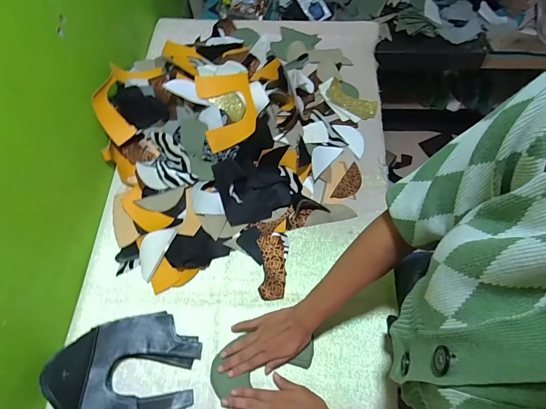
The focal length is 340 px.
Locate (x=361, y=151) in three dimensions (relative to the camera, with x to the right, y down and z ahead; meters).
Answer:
(0.201, -0.120, 0.777)

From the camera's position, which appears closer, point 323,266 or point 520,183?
point 520,183

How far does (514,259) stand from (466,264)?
4.3 centimetres

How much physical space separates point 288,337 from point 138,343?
0.259m

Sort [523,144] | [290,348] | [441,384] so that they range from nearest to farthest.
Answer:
1. [523,144]
2. [441,384]
3. [290,348]

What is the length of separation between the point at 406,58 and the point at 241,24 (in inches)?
21.22

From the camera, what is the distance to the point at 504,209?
0.251 meters

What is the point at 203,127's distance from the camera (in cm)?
72.5

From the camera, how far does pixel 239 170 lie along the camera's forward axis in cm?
70.2

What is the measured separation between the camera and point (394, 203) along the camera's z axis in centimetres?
38.6

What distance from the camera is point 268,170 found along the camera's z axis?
2.452 ft

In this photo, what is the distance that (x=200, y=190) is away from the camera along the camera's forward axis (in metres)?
0.705

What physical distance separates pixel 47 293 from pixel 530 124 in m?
0.685

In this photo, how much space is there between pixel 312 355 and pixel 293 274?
147 millimetres

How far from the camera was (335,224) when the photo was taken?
0.704 meters

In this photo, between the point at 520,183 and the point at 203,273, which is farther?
the point at 203,273

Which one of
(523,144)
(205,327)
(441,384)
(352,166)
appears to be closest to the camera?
(523,144)

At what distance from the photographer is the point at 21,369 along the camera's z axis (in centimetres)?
52.9

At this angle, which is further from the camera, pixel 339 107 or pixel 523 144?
pixel 339 107

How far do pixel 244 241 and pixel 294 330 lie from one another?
0.681 ft

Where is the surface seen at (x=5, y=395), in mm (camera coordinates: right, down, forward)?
(-390, 278, 504)

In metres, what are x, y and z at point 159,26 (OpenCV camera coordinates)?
(-0.311, -0.489, 0.945)

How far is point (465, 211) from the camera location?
313 mm
